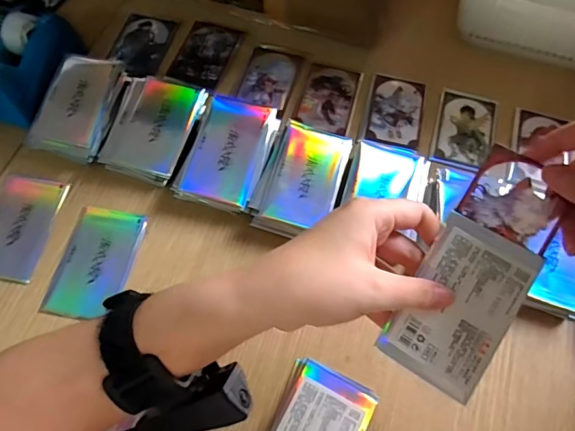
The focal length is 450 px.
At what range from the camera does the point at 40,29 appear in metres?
0.431

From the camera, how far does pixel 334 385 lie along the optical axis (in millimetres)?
349

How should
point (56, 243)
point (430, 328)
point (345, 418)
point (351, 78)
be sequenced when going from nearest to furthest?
point (430, 328) < point (345, 418) < point (56, 243) < point (351, 78)

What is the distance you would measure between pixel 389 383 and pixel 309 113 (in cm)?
26.3

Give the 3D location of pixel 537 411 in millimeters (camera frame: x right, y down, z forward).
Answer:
(192, 150, 347)

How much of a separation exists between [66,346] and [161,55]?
13.21 inches

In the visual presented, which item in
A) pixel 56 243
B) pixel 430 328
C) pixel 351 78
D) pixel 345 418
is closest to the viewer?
pixel 430 328

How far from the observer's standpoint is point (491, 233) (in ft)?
0.875

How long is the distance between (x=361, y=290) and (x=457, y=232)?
0.078 metres

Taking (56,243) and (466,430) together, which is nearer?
(466,430)

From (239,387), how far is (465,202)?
7.19 inches

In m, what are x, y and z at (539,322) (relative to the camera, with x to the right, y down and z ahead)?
(0.213, 0.091, 0.380)

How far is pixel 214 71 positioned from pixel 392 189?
22.8cm

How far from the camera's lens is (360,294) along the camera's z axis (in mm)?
235

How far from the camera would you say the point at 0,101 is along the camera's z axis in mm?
417

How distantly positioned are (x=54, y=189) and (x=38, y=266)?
7.1 centimetres

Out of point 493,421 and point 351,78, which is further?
point 351,78

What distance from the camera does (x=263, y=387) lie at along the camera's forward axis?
13.90 inches

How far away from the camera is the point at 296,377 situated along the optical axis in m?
0.355

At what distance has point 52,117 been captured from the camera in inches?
16.67

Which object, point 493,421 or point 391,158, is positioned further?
point 391,158

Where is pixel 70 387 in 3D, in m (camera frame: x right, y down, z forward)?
(-0.117, 0.093, 0.252)

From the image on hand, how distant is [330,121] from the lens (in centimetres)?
45.7
